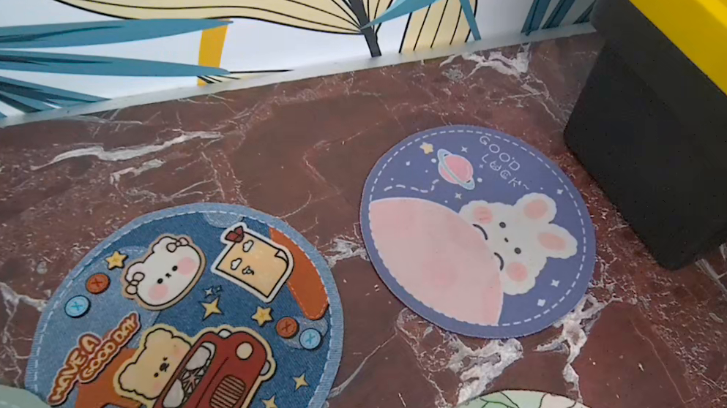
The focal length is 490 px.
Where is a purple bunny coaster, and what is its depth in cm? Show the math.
Location: (475, 217)
Opposite edges: (378, 162), (577, 302)
Size in the image = √((577 − 378)² + (302 − 162)²) = 243 px
Physical size ≈ 17.7 cm
Distance from the camera = focal length × physical size ÷ size in the image = 490 × 17.7 ÷ 243 = 35.7 cm
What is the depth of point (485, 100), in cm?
44.0
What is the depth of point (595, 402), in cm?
31.1
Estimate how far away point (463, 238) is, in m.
0.360
